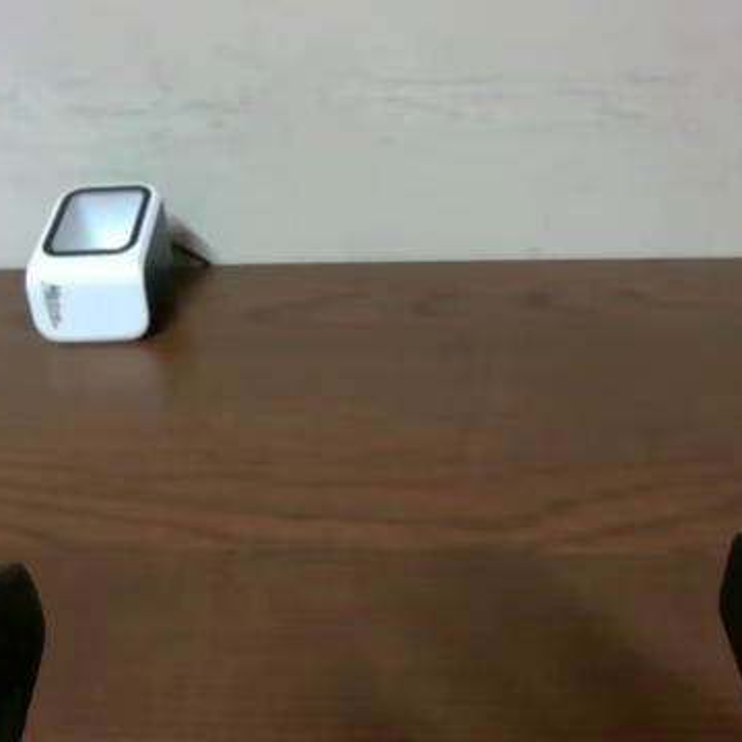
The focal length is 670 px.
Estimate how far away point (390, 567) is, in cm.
30.5
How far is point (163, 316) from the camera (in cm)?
53.4
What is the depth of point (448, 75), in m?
0.528
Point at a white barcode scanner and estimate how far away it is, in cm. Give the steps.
Pixel: (104, 256)
Edges: (29, 263), (172, 263)
Size in pixels = 172 − 29 = 143 px
Actual size ≈ 10.4 cm
Depth = focal length × actual size / size in pixels = 670 × 10.4 / 143 = 48.7 cm
